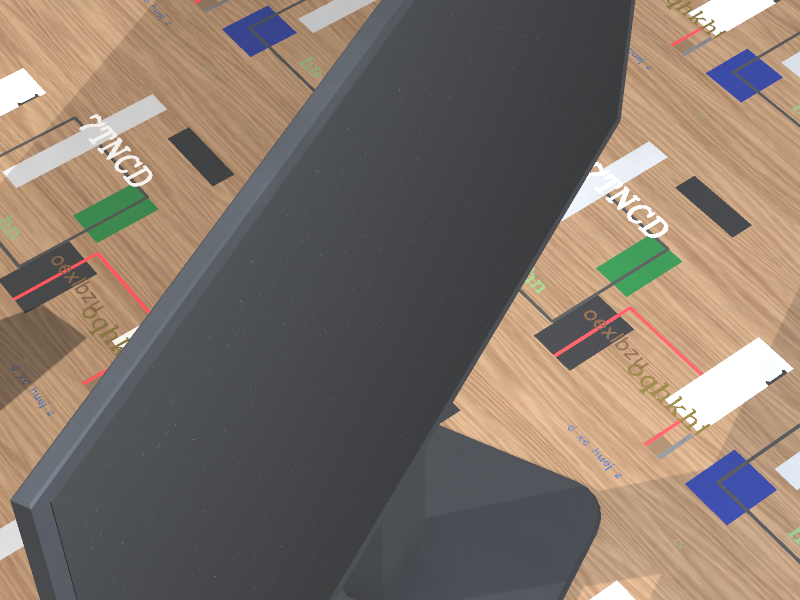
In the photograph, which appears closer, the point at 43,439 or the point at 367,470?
the point at 367,470

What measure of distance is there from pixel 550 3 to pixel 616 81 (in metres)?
0.203

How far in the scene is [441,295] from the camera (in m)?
0.969

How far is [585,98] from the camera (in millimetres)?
1098

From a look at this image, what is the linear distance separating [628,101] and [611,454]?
31.5 cm

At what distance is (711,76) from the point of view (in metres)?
1.432

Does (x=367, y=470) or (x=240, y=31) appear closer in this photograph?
(x=367, y=470)

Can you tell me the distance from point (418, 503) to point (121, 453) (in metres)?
0.473

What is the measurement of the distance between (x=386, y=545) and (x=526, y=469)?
0.147 m

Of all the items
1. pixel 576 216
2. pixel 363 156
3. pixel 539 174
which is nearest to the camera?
pixel 363 156

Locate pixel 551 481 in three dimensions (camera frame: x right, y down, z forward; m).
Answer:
(0.095, 0.113, 1.197)

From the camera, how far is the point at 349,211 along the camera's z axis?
0.794 meters

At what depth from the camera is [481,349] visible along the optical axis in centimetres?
108.8

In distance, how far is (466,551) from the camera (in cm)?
116.6

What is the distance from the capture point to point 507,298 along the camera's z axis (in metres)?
1.099

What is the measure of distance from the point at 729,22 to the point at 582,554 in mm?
496

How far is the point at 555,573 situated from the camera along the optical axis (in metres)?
1.156

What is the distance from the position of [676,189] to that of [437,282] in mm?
451

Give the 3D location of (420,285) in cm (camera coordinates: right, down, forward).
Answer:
(1.0, -0.7, 92.8)

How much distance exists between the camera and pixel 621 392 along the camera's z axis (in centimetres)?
125.2

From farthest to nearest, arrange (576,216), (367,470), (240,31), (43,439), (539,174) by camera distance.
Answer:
(240,31) > (576,216) > (43,439) > (539,174) > (367,470)

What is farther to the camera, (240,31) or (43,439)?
(240,31)

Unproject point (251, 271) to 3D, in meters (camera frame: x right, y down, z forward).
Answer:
(-0.056, -0.011, 0.717)
